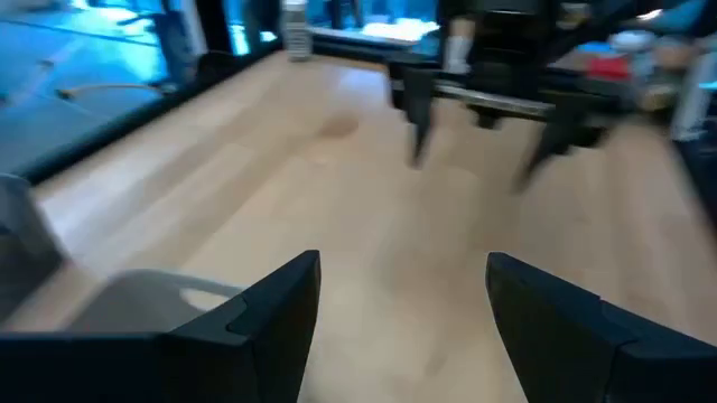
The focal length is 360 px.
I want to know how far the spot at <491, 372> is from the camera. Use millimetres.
265 millimetres
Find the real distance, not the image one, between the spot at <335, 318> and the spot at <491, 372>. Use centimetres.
12.5 centimetres
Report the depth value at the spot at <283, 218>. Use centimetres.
38.7 centimetres
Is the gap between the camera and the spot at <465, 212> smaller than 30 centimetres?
Nope
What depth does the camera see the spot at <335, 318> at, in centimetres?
29.8 centimetres
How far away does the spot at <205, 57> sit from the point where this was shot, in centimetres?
67.2 centimetres
